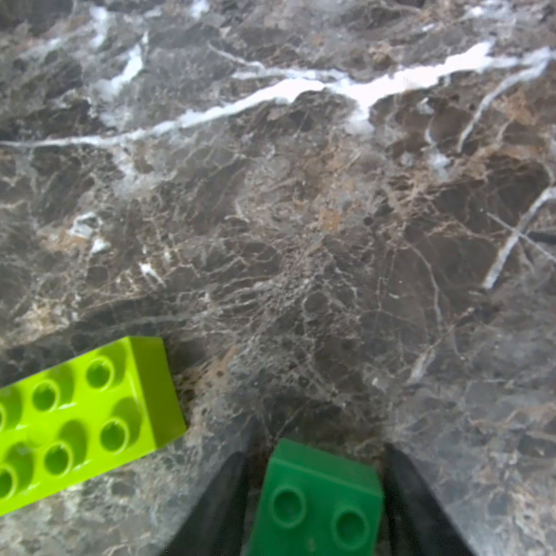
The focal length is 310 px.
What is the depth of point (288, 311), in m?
0.109
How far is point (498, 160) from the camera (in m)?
0.115
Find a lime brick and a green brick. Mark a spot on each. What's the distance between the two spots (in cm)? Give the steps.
Lime brick: pixel (51, 432), depth ≈ 8.9 cm
Green brick: pixel (320, 501), depth ≈ 8.0 cm
Difference across the image ≈ 7.8 cm
Depth difference = 8.9 − 8.0 = 0.9 cm
Distance = √(difference across the image² + depth difference²) = √(7.8² + 0.9²) = 7.9 cm
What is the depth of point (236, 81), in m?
0.126
